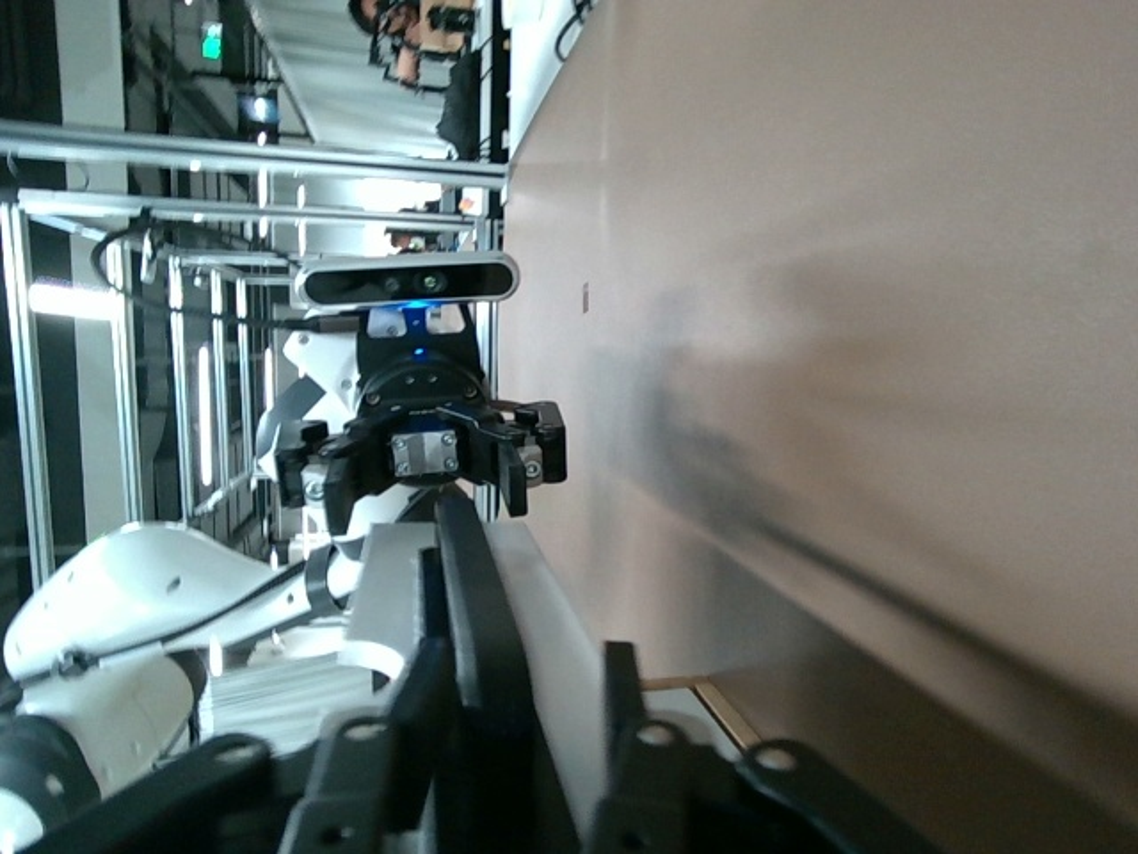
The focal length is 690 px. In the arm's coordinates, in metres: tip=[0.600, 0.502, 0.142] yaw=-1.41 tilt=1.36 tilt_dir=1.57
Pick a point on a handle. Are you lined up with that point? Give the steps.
Handle: at (464, 588)
Going straight down, the gripper lands at: (1019, 636)
Offset right in the image: about 0.006 m (measured parallel to the ground, though from here the point appears left of the landing spot)
Offset up in the image: about 0.023 m
Image right, in the arm's axes = (cos(yaw), sin(yaw)) = (cos(-1.41), sin(-1.41)) = (0.160, -0.987)
Image up, in the arm's axes = (-sin(yaw), cos(yaw)) = (0.987, 0.160)
Move = offset right * image right + offset up * image up = 0.006 * (0.160, -0.987) + 0.023 * (0.987, 0.160) = (0.024, -0.002) m
Goal = tip + move = (0.600, 0.502) + (0.024, -0.002) = (0.624, 0.500) m
Length of the move = sqrt(0.024^2 + (-0.002)^2) = 0.024 m
Lined up (within 0.02 m)? 0.024 >= 0.02, so no
